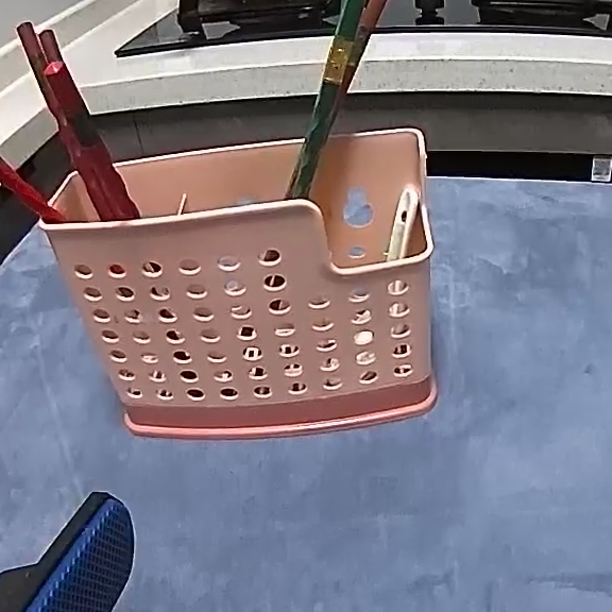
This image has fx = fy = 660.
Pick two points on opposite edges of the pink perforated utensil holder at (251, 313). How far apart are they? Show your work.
True span ≈ 15.9 cm
Opposite edges: (229, 147), (259, 436)
Apparent span = √((259 − 229)² + (436 − 147)²) = 291 px
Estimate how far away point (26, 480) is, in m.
0.339
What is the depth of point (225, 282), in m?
0.295
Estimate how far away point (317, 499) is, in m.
0.330
